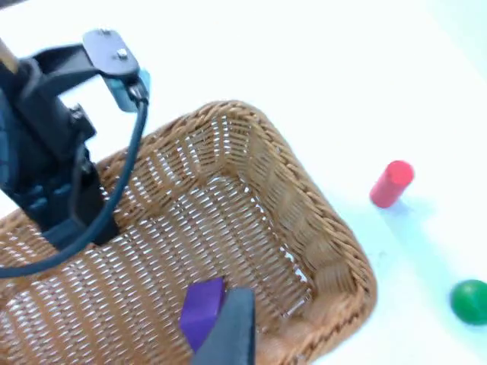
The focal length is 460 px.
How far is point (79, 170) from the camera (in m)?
0.328
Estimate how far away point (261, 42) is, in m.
0.609
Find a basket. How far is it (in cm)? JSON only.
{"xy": [335, 244], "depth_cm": 36.2}
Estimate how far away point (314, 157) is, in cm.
54.2
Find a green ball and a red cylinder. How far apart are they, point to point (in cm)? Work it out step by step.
Green ball: at (469, 299), depth ≈ 44.6 cm
Red cylinder: at (392, 184), depth ≈ 46.7 cm
Difference in the image plane ≈ 12.8 cm
Depth difference = 46.7 - 44.6 = 2.1 cm
Total distance = sqrt(difference in the image plane^2 + depth difference^2) = sqrt(12.8^2 + 2.1^2) = 13.0 cm
